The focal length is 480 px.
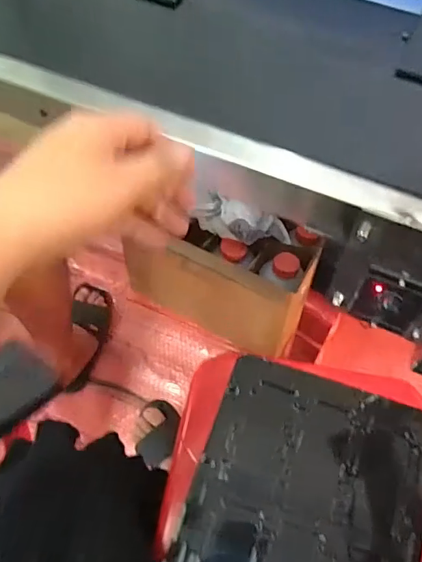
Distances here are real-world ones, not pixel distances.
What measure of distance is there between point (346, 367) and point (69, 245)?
2.894ft

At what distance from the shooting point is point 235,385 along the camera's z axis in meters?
0.481

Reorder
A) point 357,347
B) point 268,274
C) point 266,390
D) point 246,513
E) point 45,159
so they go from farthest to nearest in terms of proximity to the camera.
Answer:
point 357,347 → point 268,274 → point 266,390 → point 246,513 → point 45,159

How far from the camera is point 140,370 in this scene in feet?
3.403

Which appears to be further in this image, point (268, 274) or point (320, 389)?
point (268, 274)

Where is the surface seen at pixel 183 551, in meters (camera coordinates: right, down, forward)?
(-0.025, 0.244, 0.416)

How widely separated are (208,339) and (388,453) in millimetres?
683

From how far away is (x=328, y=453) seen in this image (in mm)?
452

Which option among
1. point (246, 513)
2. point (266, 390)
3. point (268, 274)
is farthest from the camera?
point (268, 274)

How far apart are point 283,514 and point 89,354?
67.3 centimetres

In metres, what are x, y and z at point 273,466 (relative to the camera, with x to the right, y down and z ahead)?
(0.061, 0.181, 0.450)

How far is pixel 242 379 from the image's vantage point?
1.579 feet

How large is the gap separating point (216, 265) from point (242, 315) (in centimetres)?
12.3

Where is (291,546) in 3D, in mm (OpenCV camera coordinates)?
(74, 243, 418)

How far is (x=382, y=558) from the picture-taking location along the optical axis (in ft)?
1.325

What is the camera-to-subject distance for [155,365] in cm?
105.2

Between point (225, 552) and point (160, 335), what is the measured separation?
684mm

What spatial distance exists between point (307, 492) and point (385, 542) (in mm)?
81

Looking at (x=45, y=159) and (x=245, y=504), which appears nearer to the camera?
(x=45, y=159)

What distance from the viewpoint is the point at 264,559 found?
41.4 cm

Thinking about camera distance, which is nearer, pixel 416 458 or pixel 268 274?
pixel 416 458

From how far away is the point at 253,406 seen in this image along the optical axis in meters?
0.472

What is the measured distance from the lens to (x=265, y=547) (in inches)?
16.48
